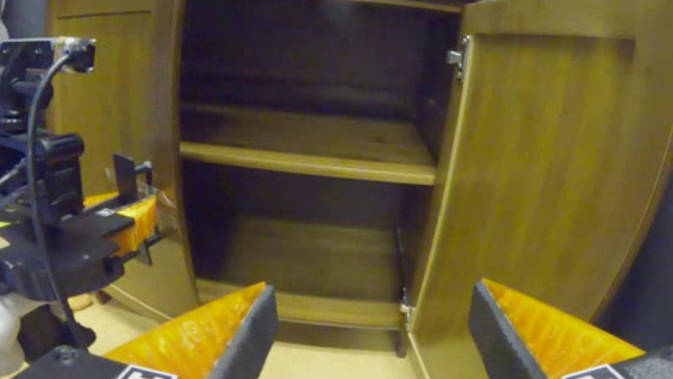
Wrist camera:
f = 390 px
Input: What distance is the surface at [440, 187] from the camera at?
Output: Around 452 mm.
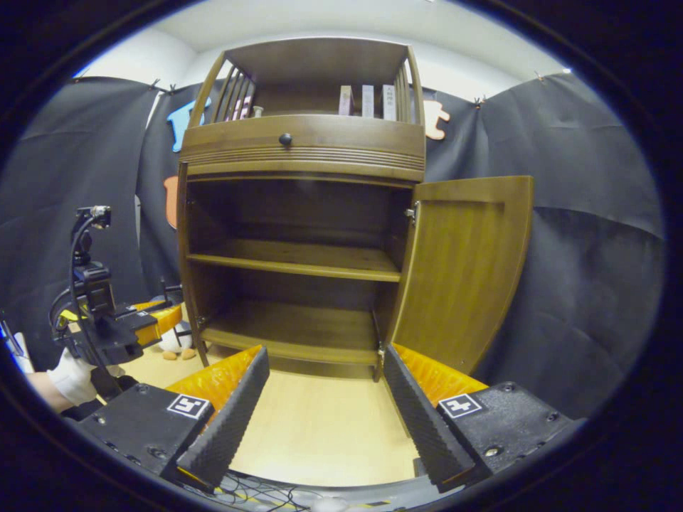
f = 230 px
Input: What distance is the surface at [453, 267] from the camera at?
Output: Around 307 mm.
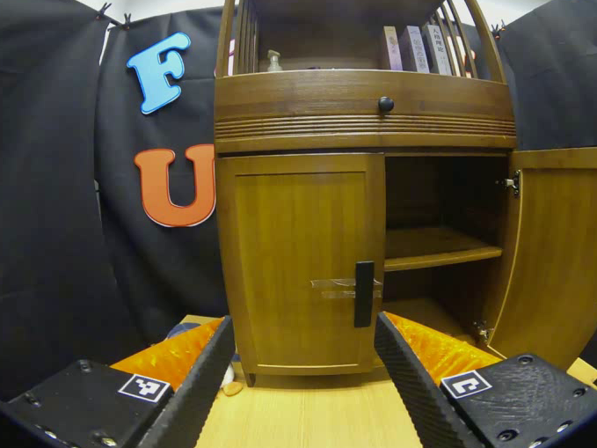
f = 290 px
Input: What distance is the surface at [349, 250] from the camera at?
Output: Around 442 mm.
